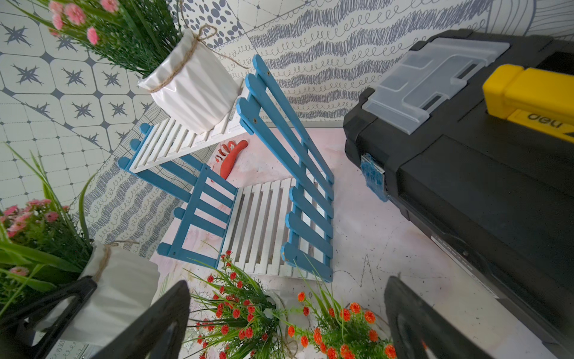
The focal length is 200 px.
Query: left/right distance from the fingertips to the jute twine at pixel (106,255)
Result: 20.2 cm left.
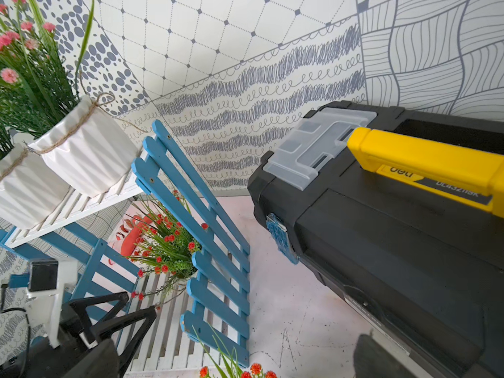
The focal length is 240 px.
Query: left/right distance from the fingertips to the jute twine at pixel (94,101)
Result: 16.3 cm left.
